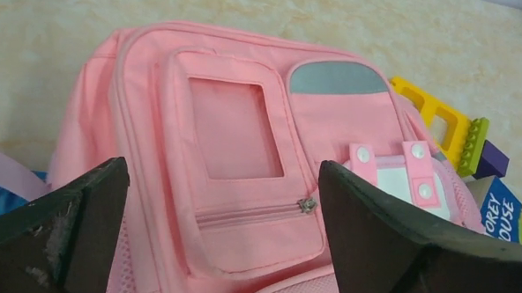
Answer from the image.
Relative to my fingertips, how far to the side is the pink buckle @ [421, 173] in cm?
Right 16.6 cm
What's the camera depth reading for the pink buckle @ [421, 173] in cm?
Approximately 31.4 cm
